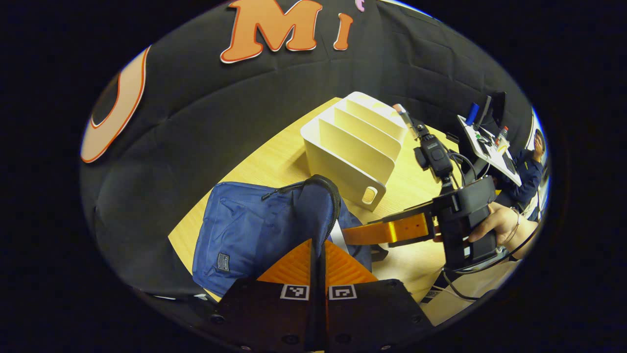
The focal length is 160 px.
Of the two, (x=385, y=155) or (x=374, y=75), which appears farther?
(x=374, y=75)

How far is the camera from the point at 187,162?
1.107 feet

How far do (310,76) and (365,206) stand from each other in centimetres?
59.8

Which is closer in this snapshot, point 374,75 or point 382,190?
point 382,190

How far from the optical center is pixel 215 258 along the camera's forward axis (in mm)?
254

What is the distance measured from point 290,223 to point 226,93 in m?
0.405

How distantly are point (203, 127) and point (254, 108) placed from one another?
0.595ft

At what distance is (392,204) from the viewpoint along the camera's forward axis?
0.419 m

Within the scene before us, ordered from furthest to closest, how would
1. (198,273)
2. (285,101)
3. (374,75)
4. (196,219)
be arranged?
(374,75), (285,101), (196,219), (198,273)

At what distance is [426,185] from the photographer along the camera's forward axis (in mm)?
448

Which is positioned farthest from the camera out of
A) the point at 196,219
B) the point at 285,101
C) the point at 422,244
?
the point at 285,101

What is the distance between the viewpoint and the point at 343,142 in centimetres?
40.7

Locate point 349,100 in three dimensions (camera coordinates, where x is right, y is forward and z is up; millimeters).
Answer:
(124, 443, 287)

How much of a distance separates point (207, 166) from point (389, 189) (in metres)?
0.581

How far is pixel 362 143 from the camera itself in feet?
1.211

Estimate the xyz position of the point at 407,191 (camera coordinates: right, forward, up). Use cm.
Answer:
(31.3, 44.4, -4.9)

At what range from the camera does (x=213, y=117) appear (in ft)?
1.091

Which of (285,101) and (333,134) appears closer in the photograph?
(333,134)

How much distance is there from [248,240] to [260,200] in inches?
4.36

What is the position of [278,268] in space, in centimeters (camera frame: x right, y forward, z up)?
(-2.3, 9.0, -7.1)

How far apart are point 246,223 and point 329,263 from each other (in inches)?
10.76

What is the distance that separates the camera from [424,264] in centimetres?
28.3

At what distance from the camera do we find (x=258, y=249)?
286mm
